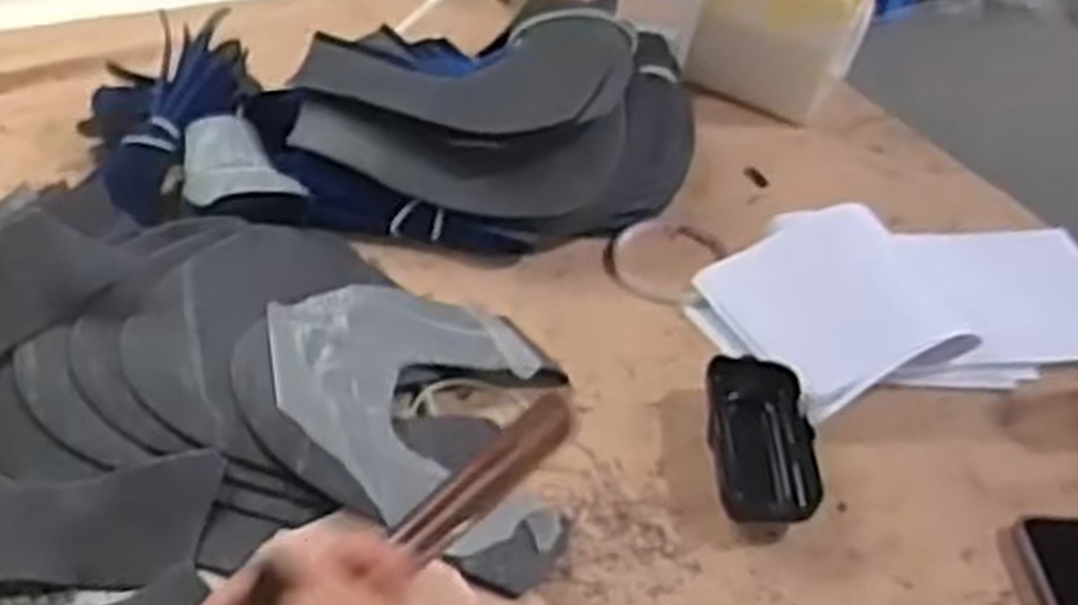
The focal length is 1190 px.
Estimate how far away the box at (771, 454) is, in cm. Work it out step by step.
Opposite edges: (747, 355), (775, 533)
Real size ≈ 9.9 cm
Size in pixels = √((775 - 747)² + (533 - 355)²) = 180 px
Depth = focal length · real size / size in pixels = 1190 · 9.9 / 180 = 65.5 cm
